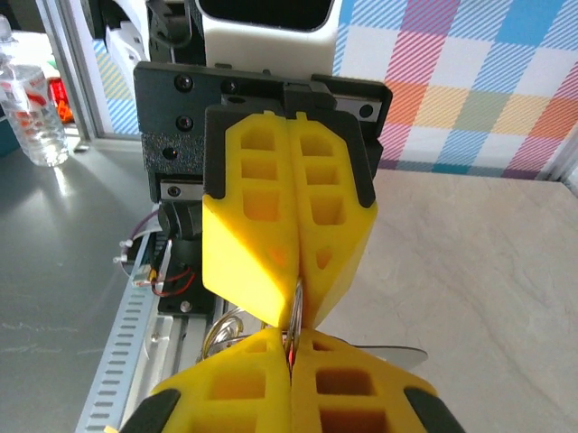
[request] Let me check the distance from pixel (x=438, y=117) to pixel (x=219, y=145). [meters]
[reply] ~0.727m
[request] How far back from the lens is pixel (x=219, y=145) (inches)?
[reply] About 4.1in from the camera.
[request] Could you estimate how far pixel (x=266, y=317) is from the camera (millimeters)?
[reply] I'd estimate 93mm.
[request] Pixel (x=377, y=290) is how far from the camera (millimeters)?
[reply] 508mm.
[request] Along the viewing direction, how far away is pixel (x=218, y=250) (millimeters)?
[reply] Looks like 96mm.
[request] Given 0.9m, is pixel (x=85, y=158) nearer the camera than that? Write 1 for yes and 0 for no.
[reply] 1
